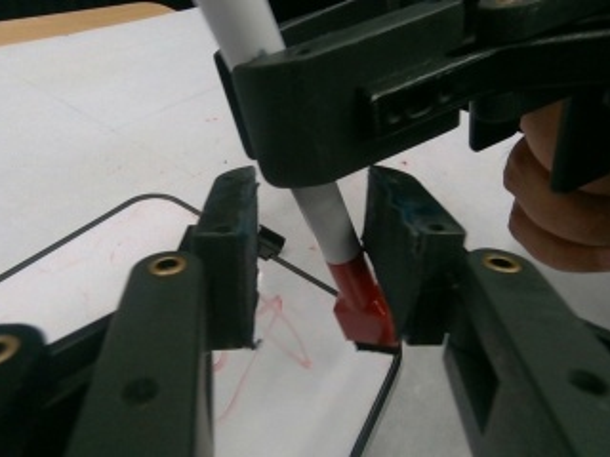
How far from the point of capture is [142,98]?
0.317 m

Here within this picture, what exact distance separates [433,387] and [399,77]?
0.153 metres

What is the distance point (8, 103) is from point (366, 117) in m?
0.301

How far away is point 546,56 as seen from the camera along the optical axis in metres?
0.073

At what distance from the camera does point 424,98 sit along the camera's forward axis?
72mm

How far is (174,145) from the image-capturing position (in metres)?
0.279

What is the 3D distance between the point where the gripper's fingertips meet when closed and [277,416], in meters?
0.090

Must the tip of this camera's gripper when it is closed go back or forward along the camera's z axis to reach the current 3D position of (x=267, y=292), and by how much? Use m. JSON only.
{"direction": "forward", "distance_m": 0.092}

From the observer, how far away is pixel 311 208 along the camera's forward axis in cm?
9.1

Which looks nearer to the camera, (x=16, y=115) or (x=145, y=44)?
(x=16, y=115)

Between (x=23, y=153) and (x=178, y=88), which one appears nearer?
(x=23, y=153)

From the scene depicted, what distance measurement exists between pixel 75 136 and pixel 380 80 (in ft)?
0.832

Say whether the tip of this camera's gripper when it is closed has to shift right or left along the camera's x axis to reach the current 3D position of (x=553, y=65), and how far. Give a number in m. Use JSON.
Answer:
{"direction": "right", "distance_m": 0.043}

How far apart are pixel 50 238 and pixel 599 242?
0.736 ft

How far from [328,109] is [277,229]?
0.560ft

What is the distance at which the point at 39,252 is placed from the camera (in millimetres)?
187

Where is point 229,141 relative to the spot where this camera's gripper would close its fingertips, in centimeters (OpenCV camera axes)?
(-5.5, -5.8, 19.1)

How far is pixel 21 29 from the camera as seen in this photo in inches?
14.89

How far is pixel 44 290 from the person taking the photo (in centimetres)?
17.3

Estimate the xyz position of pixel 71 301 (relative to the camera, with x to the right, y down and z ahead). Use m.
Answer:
(-0.100, 0.031, 0.172)

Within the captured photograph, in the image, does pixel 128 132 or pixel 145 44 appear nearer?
pixel 128 132

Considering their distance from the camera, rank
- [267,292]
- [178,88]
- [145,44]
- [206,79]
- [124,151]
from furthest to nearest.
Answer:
[145,44]
[206,79]
[178,88]
[124,151]
[267,292]

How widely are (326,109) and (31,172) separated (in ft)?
0.740

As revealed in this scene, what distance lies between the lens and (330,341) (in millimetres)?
186

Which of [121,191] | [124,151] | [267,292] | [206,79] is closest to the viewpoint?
[267,292]

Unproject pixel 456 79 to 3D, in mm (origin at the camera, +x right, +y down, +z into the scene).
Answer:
(26, -26, 72)

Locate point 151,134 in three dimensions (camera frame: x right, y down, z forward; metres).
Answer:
(-0.107, -0.066, 0.283)
